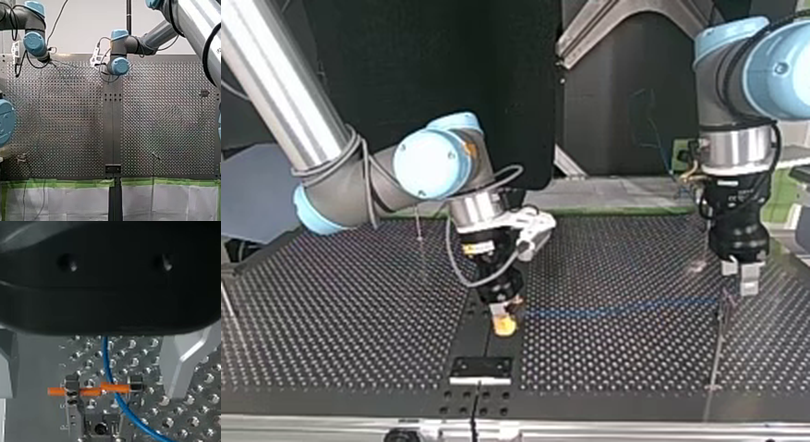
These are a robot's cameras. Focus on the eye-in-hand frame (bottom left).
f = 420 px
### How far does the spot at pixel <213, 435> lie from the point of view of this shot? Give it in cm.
about 33.8 centimetres

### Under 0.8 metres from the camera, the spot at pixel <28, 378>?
yes

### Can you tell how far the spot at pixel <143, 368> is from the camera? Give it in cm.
about 37.4 centimetres

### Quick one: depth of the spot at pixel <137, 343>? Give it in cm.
about 39.1 centimetres

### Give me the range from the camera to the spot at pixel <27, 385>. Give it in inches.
about 14.2 inches

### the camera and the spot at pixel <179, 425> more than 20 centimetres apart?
yes

